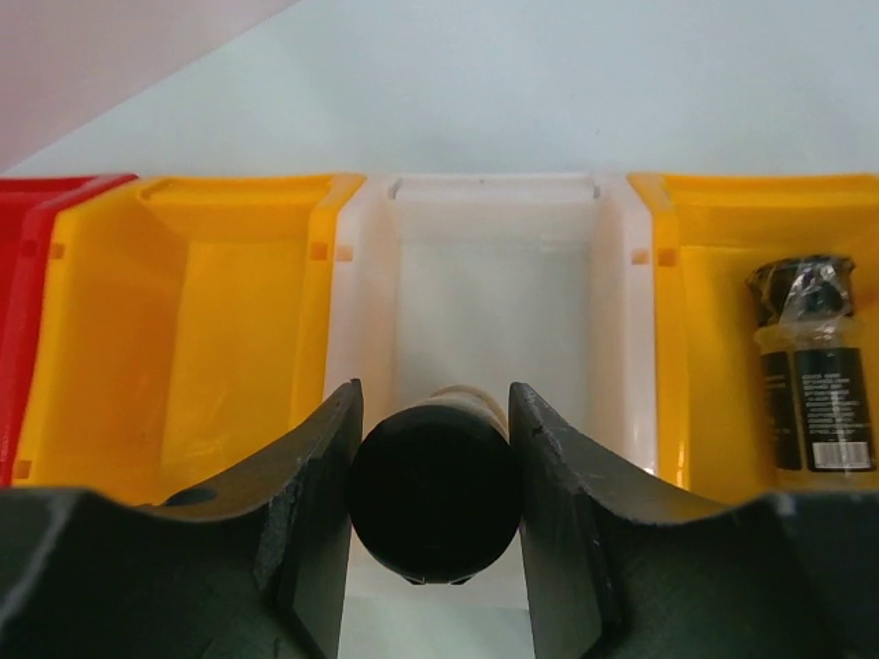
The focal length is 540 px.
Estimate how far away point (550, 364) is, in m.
0.27
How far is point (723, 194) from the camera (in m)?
0.23
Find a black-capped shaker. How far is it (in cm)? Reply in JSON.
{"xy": [433, 492], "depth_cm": 12.2}
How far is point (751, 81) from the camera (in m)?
0.28
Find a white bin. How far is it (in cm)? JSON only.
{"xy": [495, 275], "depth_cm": 27.5}
